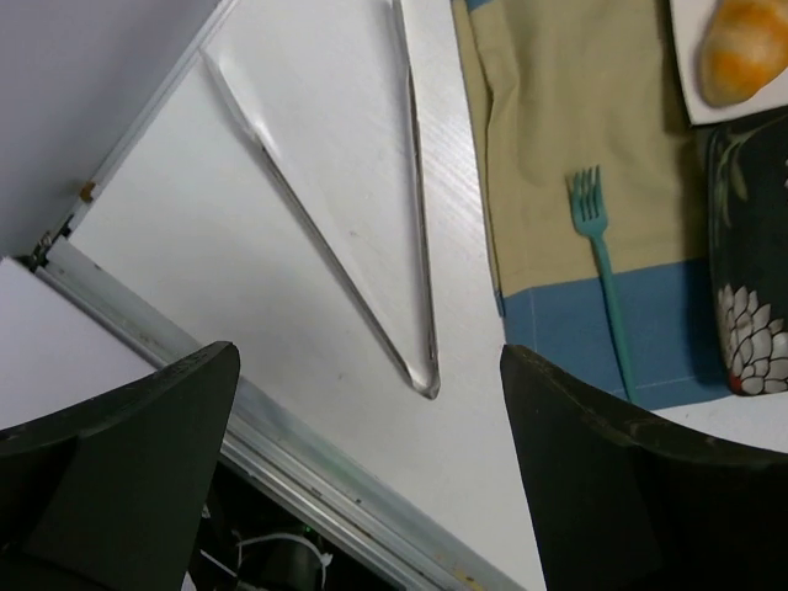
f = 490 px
1. What is the Euclidean distance from the gripper fingertips to the golden bread roll at (x=745, y=43), in mm?
306
2. Can you see if the teal fork at (x=589, y=214) is left of the fingertips?
no
